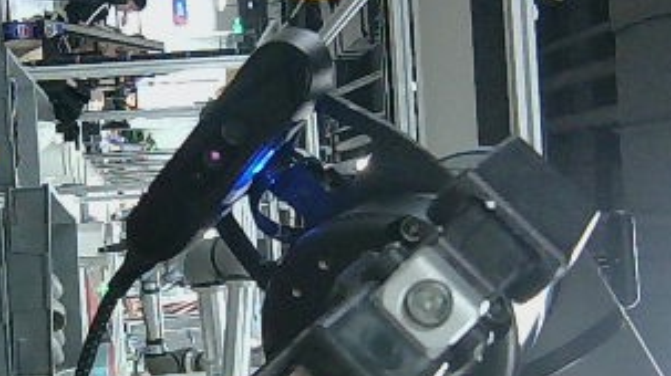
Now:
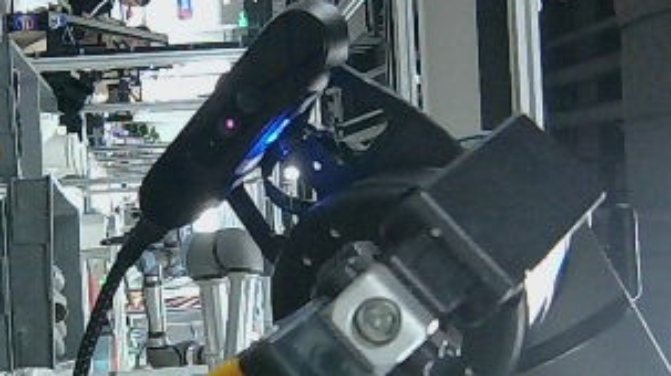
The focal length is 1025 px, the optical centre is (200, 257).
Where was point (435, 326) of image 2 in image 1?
moved
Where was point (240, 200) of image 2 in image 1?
moved
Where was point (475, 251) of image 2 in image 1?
moved
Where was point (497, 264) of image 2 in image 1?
moved
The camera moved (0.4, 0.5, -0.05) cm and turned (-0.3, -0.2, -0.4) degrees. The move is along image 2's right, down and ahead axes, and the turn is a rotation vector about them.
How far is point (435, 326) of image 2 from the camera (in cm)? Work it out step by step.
In image 1: it moved, so can't triangulate
Depth by eye ≈ 21.7 cm
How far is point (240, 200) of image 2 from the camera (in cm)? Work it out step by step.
In image 1: it moved, so can't triangulate
Depth by eye ≈ 34.2 cm
